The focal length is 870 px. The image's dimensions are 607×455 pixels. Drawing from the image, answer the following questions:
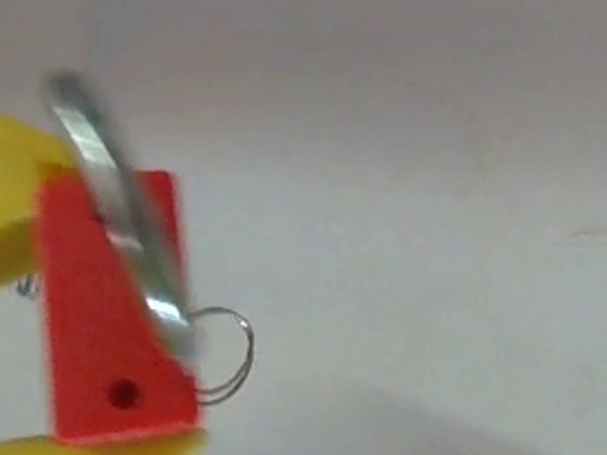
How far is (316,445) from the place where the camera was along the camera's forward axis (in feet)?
0.976

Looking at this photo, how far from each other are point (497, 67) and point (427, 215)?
0.049 metres

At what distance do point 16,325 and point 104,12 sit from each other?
221 mm

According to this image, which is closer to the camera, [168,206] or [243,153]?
[168,206]

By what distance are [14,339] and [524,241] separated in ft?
1.413

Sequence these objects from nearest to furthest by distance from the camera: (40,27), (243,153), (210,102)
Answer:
(243,153), (210,102), (40,27)

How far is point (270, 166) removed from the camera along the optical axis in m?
0.324

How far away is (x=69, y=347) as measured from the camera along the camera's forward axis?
12.4cm

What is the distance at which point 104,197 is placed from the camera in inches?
4.96

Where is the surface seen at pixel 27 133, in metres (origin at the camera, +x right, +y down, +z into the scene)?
(-0.044, -0.015, 0.142)

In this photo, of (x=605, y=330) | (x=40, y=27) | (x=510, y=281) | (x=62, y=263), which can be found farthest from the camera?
(x=40, y=27)

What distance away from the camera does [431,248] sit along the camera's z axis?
9.91 inches

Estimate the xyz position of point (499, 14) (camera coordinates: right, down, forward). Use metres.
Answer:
(0.053, -0.058, 0.231)

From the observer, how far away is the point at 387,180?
0.881ft

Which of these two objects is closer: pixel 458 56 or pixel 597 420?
pixel 597 420

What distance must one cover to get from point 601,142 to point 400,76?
78 millimetres

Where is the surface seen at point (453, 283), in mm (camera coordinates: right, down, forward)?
(43, 16, 244)

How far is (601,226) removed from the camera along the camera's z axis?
0.665 ft

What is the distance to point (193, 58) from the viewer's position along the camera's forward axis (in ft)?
1.233

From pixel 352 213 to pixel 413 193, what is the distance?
3.1 cm

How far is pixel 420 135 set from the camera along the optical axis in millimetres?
256

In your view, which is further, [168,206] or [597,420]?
[597,420]

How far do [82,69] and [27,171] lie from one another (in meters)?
0.358
